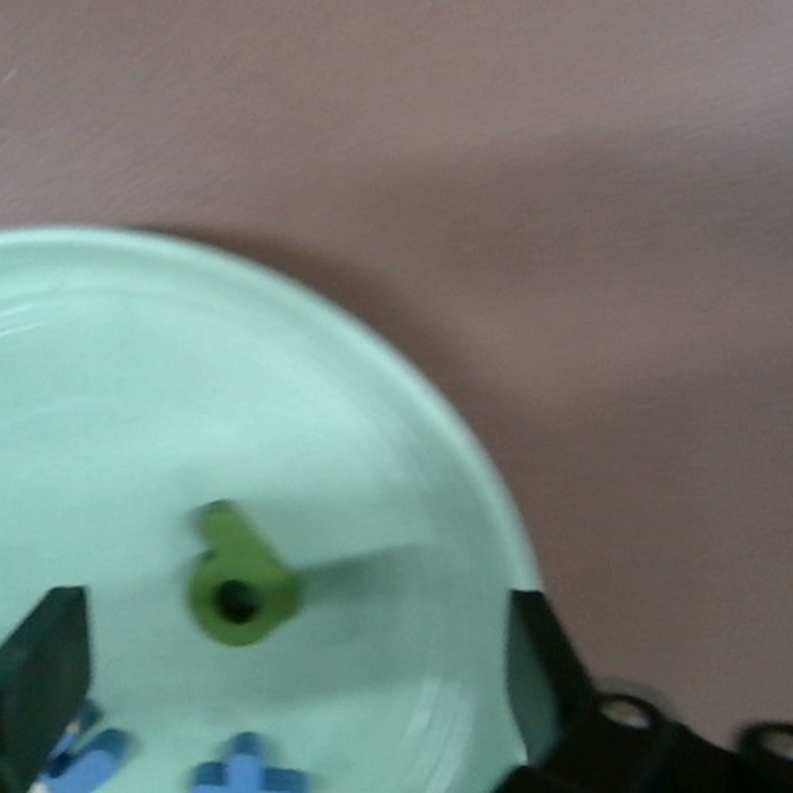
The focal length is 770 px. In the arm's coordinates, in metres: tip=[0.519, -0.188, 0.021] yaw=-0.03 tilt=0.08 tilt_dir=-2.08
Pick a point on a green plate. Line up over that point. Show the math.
Green plate: at (4, 418)
Going straight down, the gripper lands at: (303, 603)
Error right in the image ≈ -0.070 m
Error up in the image ≈ 0.044 m
Image right, in the arm's axes = (cos(yaw), sin(yaw)) = (cos(-0.03), sin(-0.03)) = (1.000, -0.030)
Image up, in the arm's axes = (-sin(yaw), cos(yaw)) = (0.030, 1.000)
Move = error right × image right + error up × image up = -0.070 × (1.000, -0.030) + 0.044 × (0.030, 1.000) = (-0.069, 0.046) m
New position = tip + move = (0.519, -0.188) + (-0.069, 0.046) = (0.450, -0.142) m
Length of the move = √((-0.069)² + 0.046²) = 0.083 m
Lined up to begin with (within 0.02 m)? 0.083 ≥ 0.02, so no
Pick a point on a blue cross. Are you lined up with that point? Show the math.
Blue cross: at (241, 784)
Going straight down, the gripper lands at: (303, 603)
Error right in the image ≈ -0.018 m
Error up in the image ≈ -0.050 m
Image right, in the arm's axes = (cos(yaw), sin(yaw)) = (cos(-0.03), sin(-0.03)) = (1.000, -0.030)
Image up, in the arm's axes = (-sin(yaw), cos(yaw)) = (0.030, 1.000)
Move = error right × image right + error up × image up = -0.018 × (1.000, -0.030) + (-0.050) × (0.030, 1.000) = (-0.019, -0.049) m
New position = tip + move = (0.519, -0.188) + (-0.019, -0.049) = (0.500, -0.237) m
Length of the move = √((-0.019)² + (-0.049)²) = 0.053 m
Lined up (within 0.02 m)? 0.053 ≥ 0.02, so no
